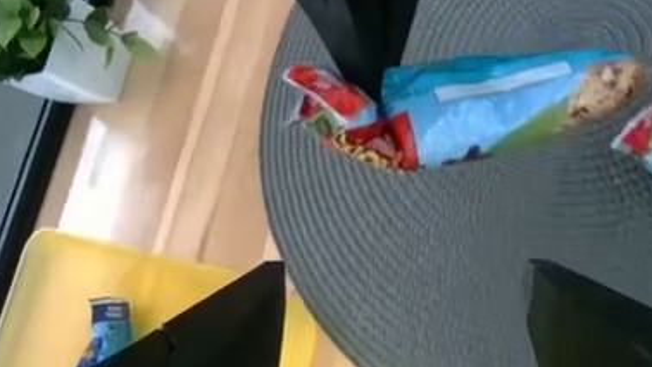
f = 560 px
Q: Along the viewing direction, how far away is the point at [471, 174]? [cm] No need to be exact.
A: 28
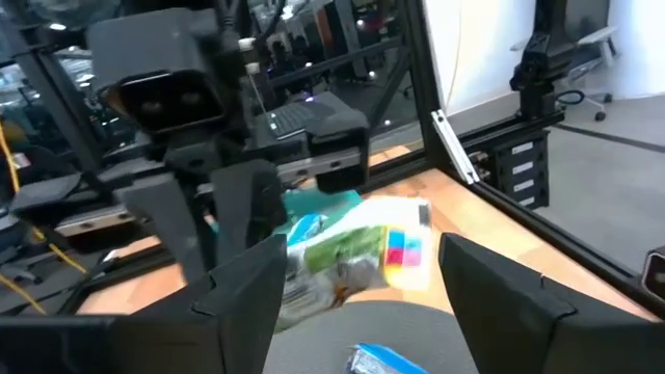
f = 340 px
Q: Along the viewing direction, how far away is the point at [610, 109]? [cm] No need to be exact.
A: 245
